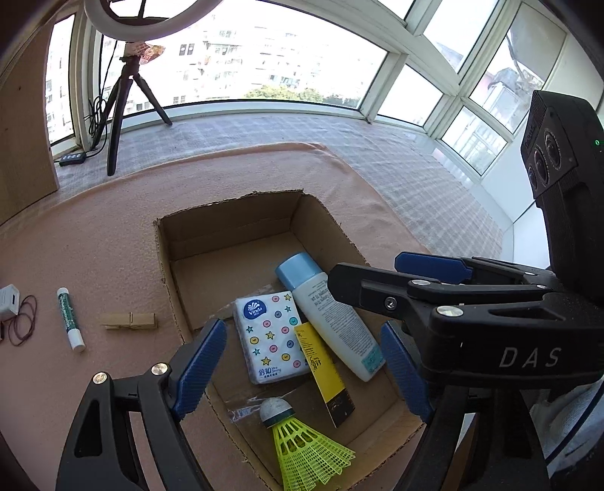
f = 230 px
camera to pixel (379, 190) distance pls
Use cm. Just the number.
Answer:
45
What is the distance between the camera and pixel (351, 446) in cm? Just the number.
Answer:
16
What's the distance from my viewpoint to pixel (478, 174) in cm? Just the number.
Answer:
107
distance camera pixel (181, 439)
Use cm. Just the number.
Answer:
4
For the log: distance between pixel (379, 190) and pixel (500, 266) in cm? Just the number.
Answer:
38
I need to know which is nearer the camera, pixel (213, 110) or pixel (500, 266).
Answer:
pixel (500, 266)
